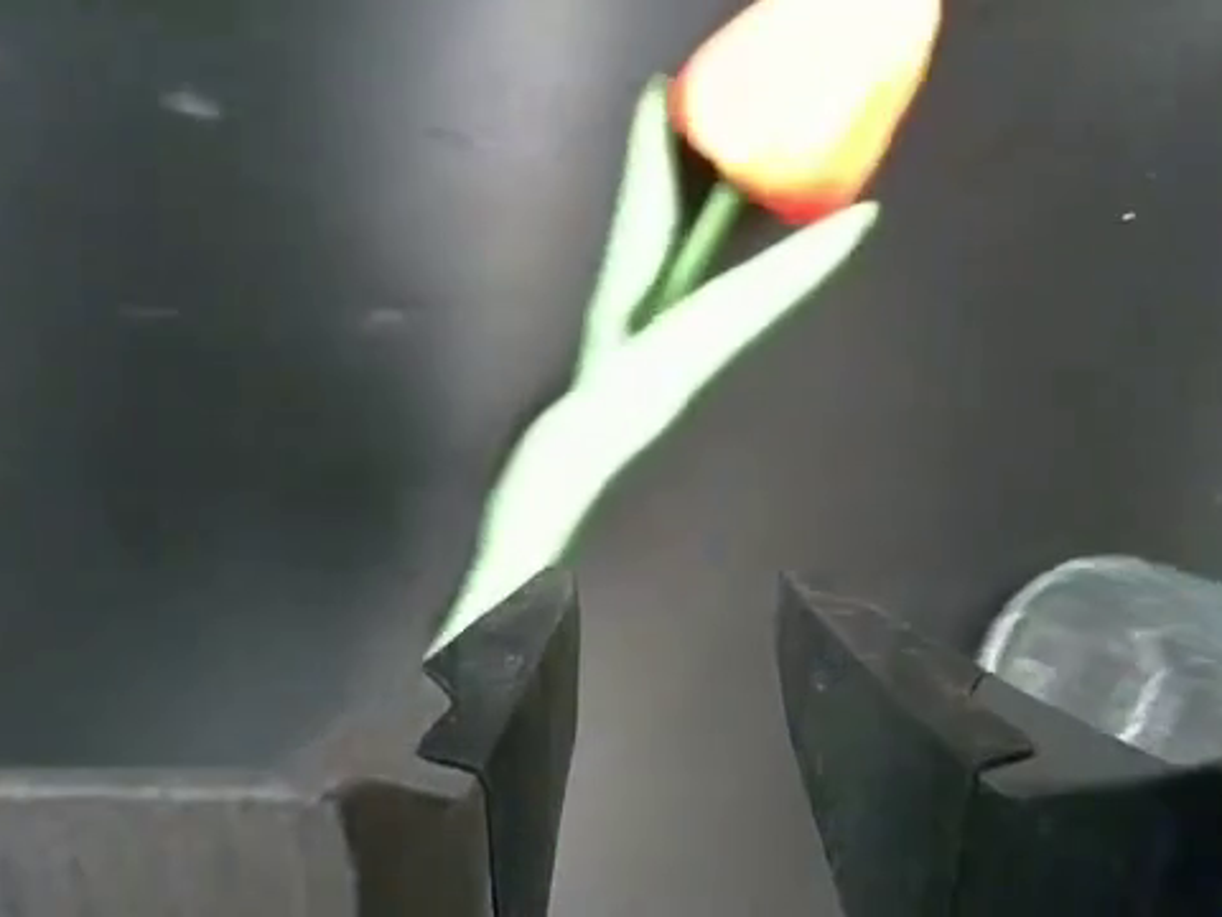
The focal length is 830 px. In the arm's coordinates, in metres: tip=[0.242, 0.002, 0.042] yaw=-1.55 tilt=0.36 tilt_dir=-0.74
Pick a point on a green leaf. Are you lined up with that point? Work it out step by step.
Green leaf: at (625, 403)
Where the gripper would land: (599, 541)
Error right in the picture ≈ 0.003 m
Error up in the picture ≈ 0.027 m
Picture right, in the arm's axes = (cos(yaw), sin(yaw)) = (cos(-1.55), sin(-1.55)) = (0.021, -1.000)
Picture up, in the arm's axes = (-sin(yaw), cos(yaw)) = (1.000, 0.021)
Move = error right * picture right + error up * picture up = 0.003 * (0.021, -1.000) + 0.027 * (1.000, 0.021) = (0.027, -0.002) m
Goal = tip + move = (0.242, 0.002) + (0.027, -0.002) = (0.269, 0.000) m
Length of the move = sqrt(0.027^2 + (-0.002)^2) = 0.027 m
Lined up (within 0.02 m)? 0.027 >= 0.02, so no
